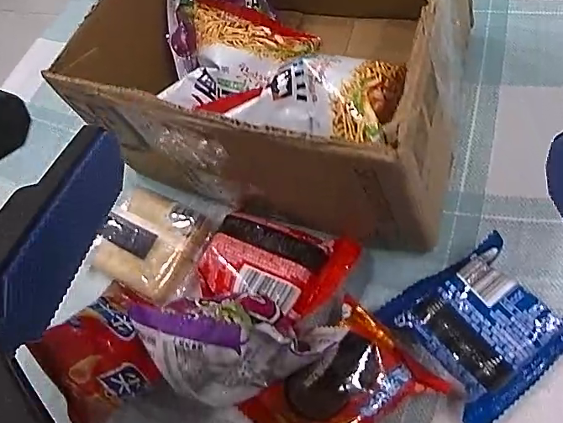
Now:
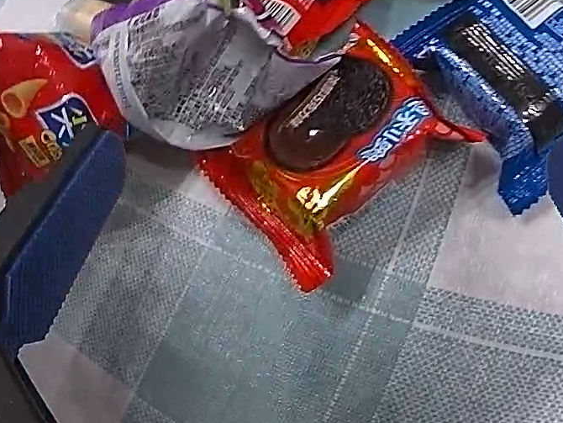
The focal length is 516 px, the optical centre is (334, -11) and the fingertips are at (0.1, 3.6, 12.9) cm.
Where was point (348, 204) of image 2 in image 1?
out of view
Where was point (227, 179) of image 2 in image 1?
[258, 418]
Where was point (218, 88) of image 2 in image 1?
[244, 362]
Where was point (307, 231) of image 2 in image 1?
out of view
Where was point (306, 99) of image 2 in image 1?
[314, 367]
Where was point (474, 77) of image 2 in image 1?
[442, 348]
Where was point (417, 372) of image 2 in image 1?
out of view
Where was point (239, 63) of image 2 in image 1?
[258, 346]
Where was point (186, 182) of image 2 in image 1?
[224, 412]
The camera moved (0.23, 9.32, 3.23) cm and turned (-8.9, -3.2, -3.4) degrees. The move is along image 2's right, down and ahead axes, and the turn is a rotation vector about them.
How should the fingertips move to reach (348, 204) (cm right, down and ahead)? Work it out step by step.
Match in image 1: out of view, so can't triangulate
Depth ≈ 13.8 cm
Right of the camera ≈ 0.4 cm
Down from the camera ≈ 6.1 cm
Offset = (right, down, depth) - fingertips = (0.4, 6.1, 13.8) - (0.1, 3.6, 12.9) = (0.3, 2.5, 0.9) cm
Between the fingers? no
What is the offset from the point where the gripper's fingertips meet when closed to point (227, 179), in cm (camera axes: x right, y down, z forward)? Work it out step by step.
Match in image 1: (258, 418)
Lens distortion: too large to triangulate
Depth ≈ 16.2 cm
Right of the camera ≈ -3.6 cm
Down from the camera ≈ 6.4 cm
Offset = (right, down, depth) - fingertips = (-3.6, 6.4, 16.2) - (0.1, 3.6, 12.9) = (-3.7, 2.8, 3.3) cm
Between the fingers? no
